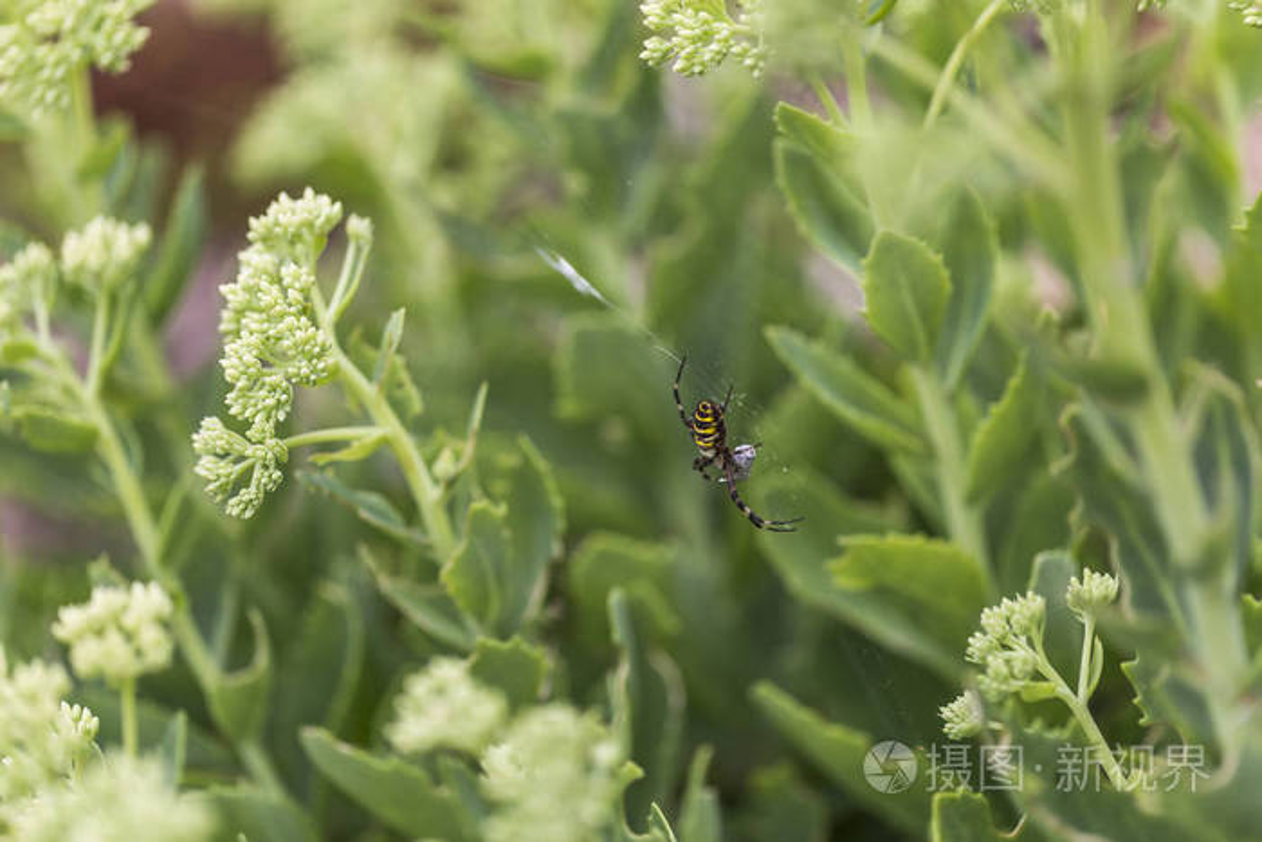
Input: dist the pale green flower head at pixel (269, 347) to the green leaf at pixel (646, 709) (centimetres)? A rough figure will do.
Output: 11
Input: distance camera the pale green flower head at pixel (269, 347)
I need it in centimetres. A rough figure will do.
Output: 32
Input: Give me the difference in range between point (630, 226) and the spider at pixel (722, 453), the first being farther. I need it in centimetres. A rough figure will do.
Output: 10
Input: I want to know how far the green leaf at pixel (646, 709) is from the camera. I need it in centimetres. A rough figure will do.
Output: 38
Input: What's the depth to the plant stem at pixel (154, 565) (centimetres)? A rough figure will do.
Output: 38
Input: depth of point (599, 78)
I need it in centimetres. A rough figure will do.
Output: 48
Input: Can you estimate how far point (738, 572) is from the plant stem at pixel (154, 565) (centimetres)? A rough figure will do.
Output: 16
